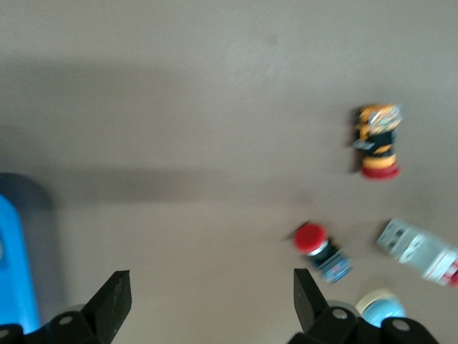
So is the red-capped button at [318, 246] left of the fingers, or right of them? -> Right
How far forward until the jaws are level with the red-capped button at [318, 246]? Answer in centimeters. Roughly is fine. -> 14 centimeters
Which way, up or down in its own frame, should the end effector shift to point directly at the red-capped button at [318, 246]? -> Down
